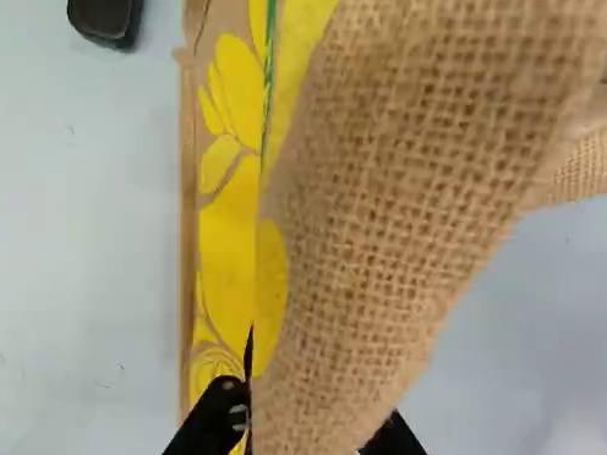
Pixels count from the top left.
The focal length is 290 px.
Out of point <17, 445> and point <229, 312>, which one is the farther away? -> point <17, 445>
How far are point <156, 344> and point <229, 312> from each other? Give it in centimeters. -> 24.0
What's the camera's distance to point <156, 344>? Give it in centimeters. -> 38.7
Which of point <171, 93> and point <581, 392> is at the greater distance from the camera? -> point <581, 392>
Can you tell how far point <116, 184> is from the camera? Give it in centimeters. -> 37.2
What distance is point <72, 135> from the camera at? Give it in centimeters. -> 36.1
Next, the distance between point <581, 392> and point <116, 184>. Give it in centimeters. -> 86.4
